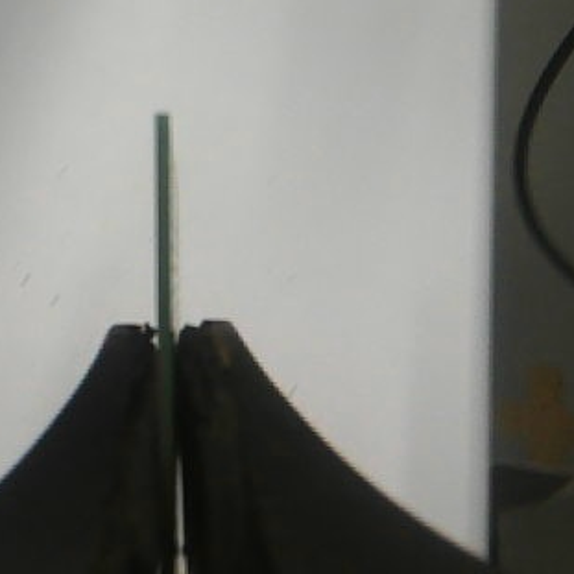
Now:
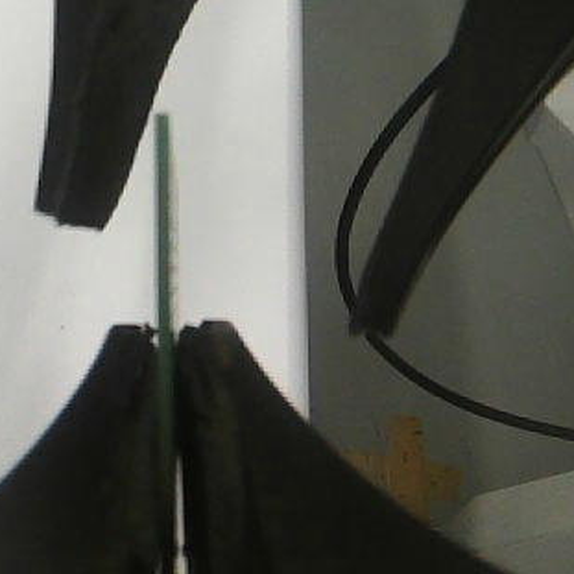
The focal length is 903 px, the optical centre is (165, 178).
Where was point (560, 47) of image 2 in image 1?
moved
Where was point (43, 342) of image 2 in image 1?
[260, 196]
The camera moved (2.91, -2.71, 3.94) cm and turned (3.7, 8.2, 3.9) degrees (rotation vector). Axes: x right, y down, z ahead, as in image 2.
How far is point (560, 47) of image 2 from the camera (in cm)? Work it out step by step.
In image 1: it moved, so can't triangulate
Depth ≈ 12.4 cm
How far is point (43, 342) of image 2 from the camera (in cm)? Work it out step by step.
In image 1: (260, 196)
Lens distortion: small
Corrected for the turn = (260, 196) rotated by (-3.7, -8.2, -3.9) degrees = (134, 252)
Parallax in x = 134 - 43 = 91 px
Pixels from centre = 134 - 165 = -31 px
Depth = (focal length × move right - pixels from centre × move ahead) / parallax = (903 × 2.91 - (-31) × 3.94) / 91 = (2627.73 - (-122.14)) / 91 = 2749.87 / 91 = 30.2 cm
